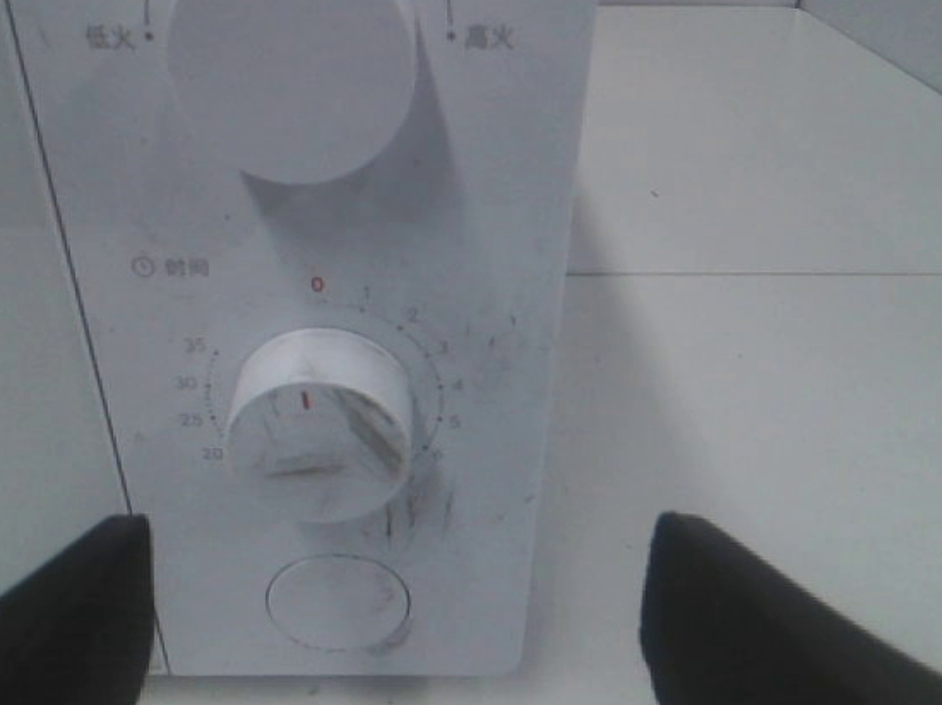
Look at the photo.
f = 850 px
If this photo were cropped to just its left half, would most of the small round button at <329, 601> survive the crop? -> yes
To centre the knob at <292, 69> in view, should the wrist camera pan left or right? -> left
